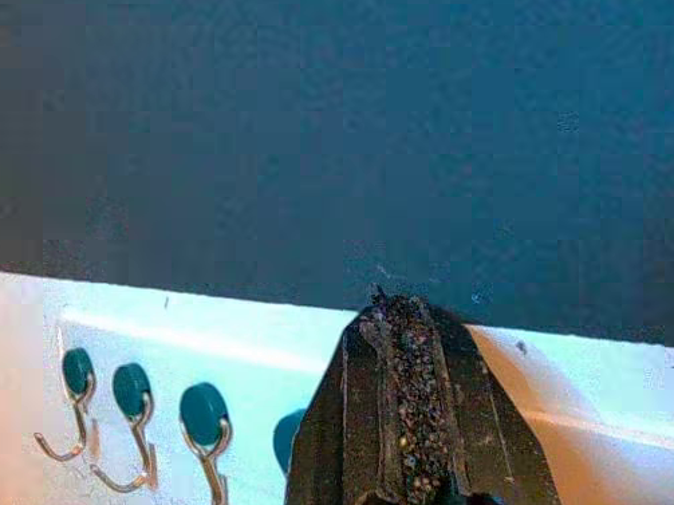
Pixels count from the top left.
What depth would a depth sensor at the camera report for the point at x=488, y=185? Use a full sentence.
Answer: The point at x=488, y=185 appears at a camera distance of 0.109 m.
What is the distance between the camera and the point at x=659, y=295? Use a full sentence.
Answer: The distance from the camera to the point at x=659, y=295 is 0.093 m.
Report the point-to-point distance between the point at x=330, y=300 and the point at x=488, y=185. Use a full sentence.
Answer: As the crow flies, the point at x=330, y=300 to the point at x=488, y=185 is 0.049 m.
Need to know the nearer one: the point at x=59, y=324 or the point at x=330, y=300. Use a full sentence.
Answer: When the point at x=59, y=324 and the point at x=330, y=300 are compared by distance to the camera, the closer is the point at x=330, y=300.
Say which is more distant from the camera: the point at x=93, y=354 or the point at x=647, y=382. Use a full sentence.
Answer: Of the point at x=93, y=354 and the point at x=647, y=382, the one with the larger depth is the point at x=93, y=354.
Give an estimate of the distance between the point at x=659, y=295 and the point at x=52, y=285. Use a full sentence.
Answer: The point at x=659, y=295 and the point at x=52, y=285 are 0.208 m apart.
